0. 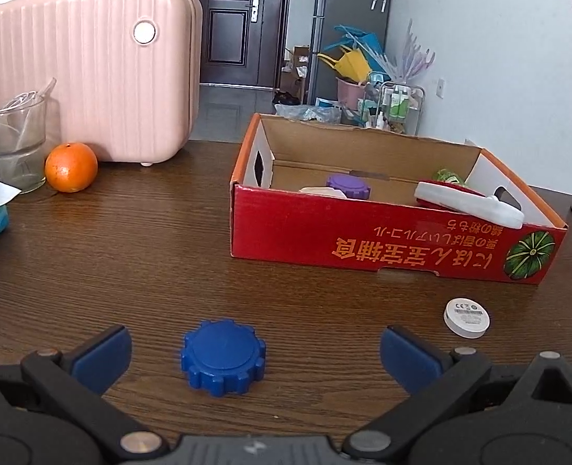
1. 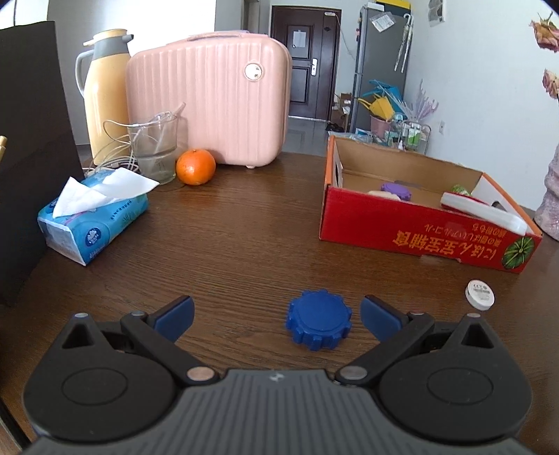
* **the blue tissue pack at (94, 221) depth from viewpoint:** 24.2 cm
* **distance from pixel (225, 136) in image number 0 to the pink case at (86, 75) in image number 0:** 261.7 cm
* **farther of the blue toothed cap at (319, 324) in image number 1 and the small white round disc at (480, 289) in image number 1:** the small white round disc
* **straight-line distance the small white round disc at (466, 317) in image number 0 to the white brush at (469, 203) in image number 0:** 9.4 cm
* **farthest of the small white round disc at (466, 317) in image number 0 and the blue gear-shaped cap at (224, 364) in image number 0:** the small white round disc
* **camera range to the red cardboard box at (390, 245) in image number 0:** 32.7 cm
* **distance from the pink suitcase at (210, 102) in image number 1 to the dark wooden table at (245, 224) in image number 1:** 22.6 cm
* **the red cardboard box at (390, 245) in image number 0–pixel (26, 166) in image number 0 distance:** 40.9 cm
